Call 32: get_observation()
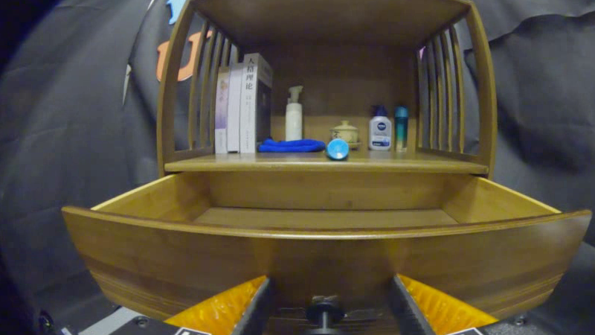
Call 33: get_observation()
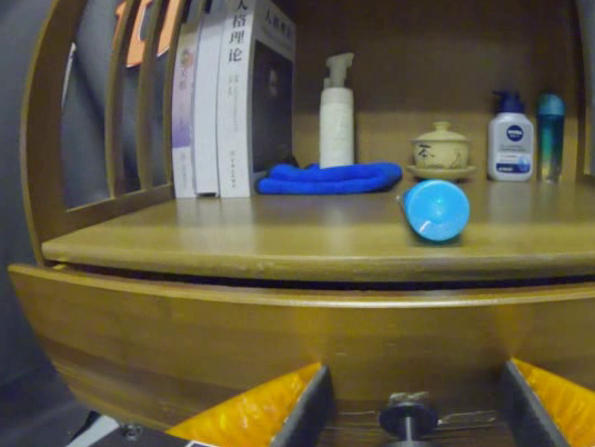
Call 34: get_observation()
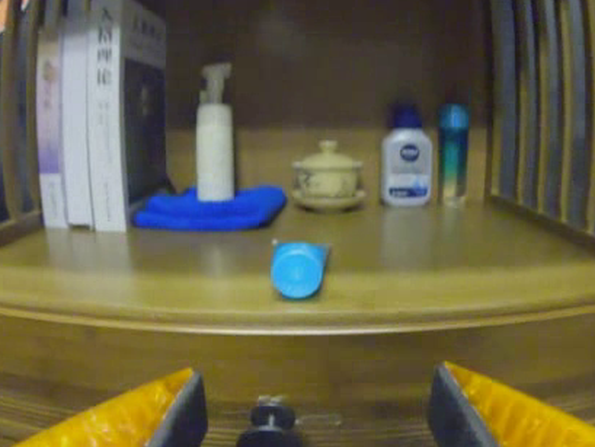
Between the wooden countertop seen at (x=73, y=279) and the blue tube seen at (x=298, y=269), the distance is 16.3cm.
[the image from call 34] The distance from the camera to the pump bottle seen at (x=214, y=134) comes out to 52.8cm.
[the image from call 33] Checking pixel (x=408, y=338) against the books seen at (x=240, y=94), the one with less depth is pixel (x=408, y=338).
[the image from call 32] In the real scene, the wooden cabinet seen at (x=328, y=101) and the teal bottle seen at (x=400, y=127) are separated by 21.4cm, point to point.
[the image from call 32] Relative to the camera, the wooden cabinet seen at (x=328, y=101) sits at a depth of 64.1cm.
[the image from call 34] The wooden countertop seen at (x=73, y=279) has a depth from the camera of 30.3cm.
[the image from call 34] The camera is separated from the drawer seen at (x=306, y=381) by 25.8cm.
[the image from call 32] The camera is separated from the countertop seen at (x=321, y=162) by 32.3cm.
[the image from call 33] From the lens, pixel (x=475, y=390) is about 12.7cm away.
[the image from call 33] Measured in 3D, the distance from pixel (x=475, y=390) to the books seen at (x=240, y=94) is 34.8cm.
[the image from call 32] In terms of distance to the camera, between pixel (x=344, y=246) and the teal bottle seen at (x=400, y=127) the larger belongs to the teal bottle seen at (x=400, y=127).
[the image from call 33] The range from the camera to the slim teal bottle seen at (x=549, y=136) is 37.6cm.
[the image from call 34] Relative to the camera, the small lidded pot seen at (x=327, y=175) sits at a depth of 50.5cm.
